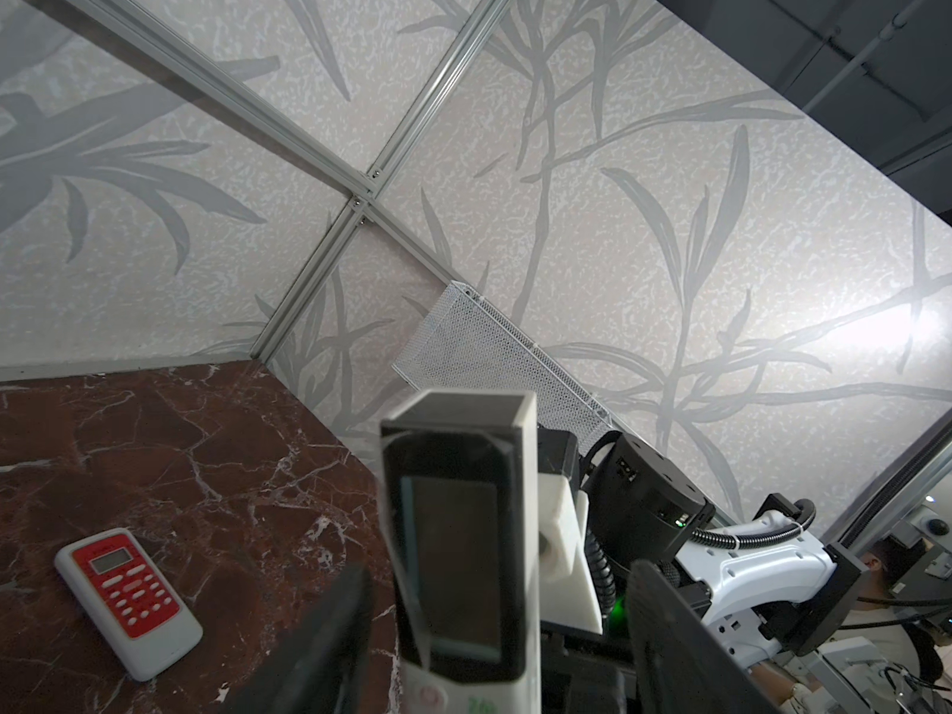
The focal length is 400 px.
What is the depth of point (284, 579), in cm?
48.3
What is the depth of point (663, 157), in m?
0.708
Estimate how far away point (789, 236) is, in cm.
67.9
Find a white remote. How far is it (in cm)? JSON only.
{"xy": [143, 618], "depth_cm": 35.0}
